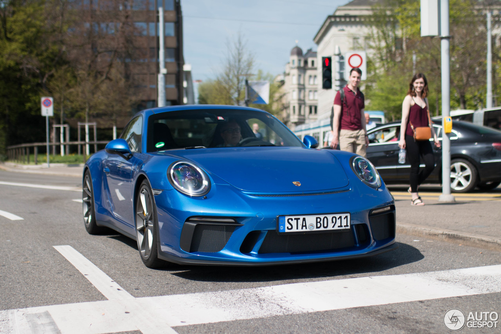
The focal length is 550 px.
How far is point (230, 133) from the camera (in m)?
5.06
